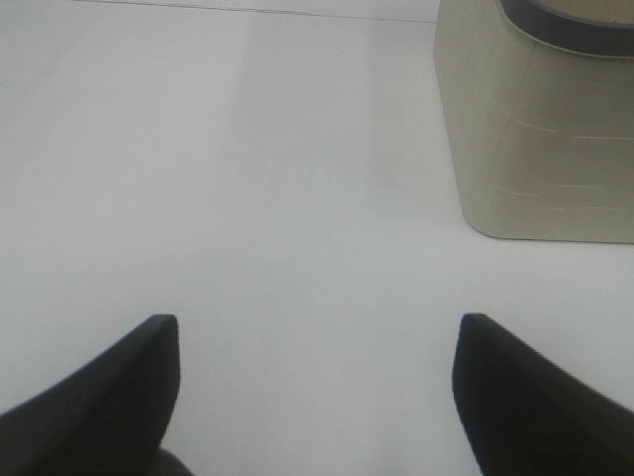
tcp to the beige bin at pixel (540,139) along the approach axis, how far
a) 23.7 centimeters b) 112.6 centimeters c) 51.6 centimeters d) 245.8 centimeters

a) 23.7 centimeters

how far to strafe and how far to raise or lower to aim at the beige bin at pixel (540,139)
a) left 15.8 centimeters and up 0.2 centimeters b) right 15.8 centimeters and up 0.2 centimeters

b) right 15.8 centimeters and up 0.2 centimeters

